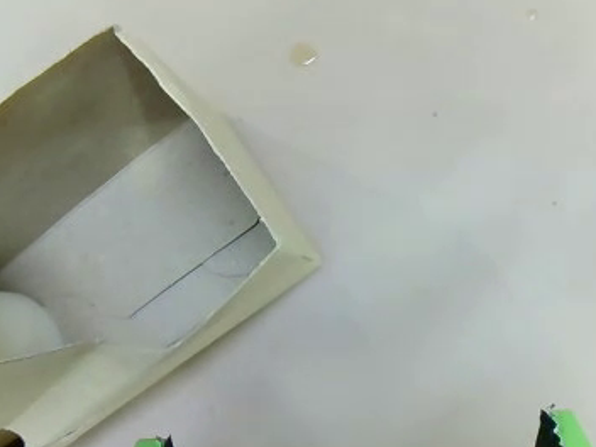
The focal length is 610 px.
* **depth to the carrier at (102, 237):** 10 in
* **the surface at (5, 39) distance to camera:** 11 in
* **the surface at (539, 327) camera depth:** 9 in
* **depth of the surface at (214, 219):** 10 in
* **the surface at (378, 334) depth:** 9 in
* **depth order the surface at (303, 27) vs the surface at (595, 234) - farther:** The surface at (303, 27)
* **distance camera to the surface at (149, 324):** 10 in
